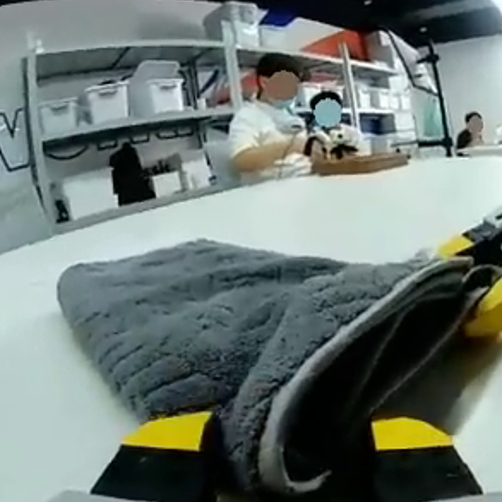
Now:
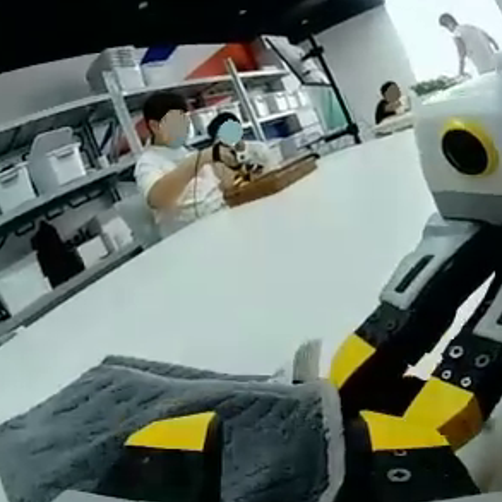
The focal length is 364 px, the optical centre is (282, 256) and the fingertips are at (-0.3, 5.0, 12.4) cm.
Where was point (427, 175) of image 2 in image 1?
out of view
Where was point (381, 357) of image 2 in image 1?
[475, 251]
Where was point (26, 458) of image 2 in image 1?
[104, 288]
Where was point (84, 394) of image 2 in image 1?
[179, 255]
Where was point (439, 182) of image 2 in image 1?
out of view
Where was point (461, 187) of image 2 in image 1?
out of view
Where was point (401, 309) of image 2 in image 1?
[496, 228]
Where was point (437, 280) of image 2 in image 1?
out of view
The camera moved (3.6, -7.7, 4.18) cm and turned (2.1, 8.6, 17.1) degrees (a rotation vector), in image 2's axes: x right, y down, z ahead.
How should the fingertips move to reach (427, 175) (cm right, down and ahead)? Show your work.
In image 1: out of view, so can't triangulate
Depth by eye ≈ 16.7 cm
Right of the camera ≈ 7.2 cm
Down from the camera ≈ -4.0 cm
From the fingertips = (right, down, depth) - fingertips = (7.2, -4.0, 16.7) - (-0.3, 5.0, 12.4) = (7.5, -9.0, 4.3) cm
Between the fingers? no
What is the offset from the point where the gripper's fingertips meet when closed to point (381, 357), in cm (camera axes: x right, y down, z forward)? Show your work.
In image 1: (475, 251)
Lens distortion: too large to triangulate
Depth by eye ≈ 15.3 cm
Right of the camera ≈ 4.4 cm
Down from the camera ≈ 4.5 cm
From the fingertips = (right, down, depth) - fingertips = (4.4, 4.5, 15.3) - (-0.3, 5.0, 12.4) = (4.7, -0.5, 2.9) cm
Between the fingers? no
